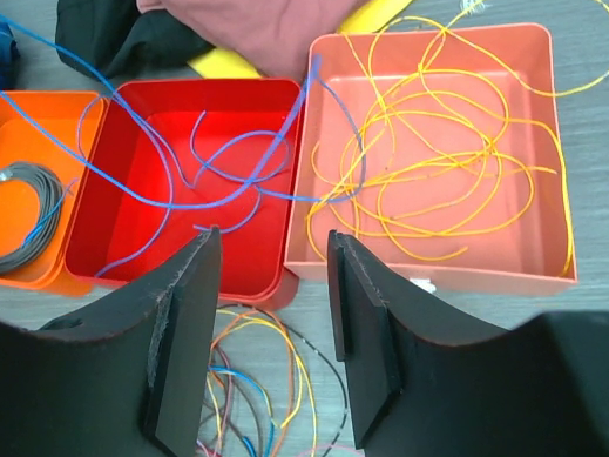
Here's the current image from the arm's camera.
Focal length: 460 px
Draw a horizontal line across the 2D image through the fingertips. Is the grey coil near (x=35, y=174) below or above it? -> The grey coil near (x=35, y=174) appears above the fingertips in the 2D image.
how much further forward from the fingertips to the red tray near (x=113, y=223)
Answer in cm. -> Looks like 17 centimetres.
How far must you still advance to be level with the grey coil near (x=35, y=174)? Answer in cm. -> 23 centimetres in the pointing direction.
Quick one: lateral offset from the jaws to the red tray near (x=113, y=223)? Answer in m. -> Looks like 0.16 metres left.
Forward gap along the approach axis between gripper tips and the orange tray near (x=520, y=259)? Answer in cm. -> 10 centimetres or so.
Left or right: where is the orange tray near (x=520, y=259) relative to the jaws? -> Right!
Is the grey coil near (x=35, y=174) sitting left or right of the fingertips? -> Pretty sure it's left.
